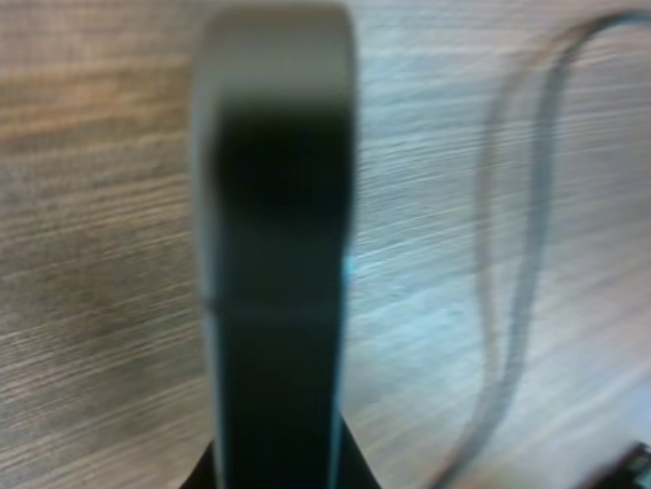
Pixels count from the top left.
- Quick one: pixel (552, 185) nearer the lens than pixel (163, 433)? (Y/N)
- N
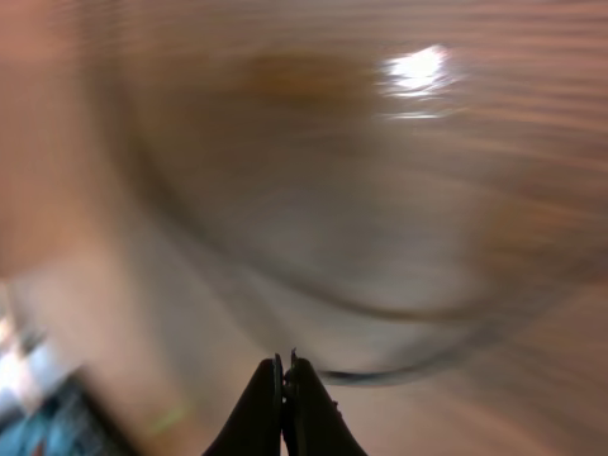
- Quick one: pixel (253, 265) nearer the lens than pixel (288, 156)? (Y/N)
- N
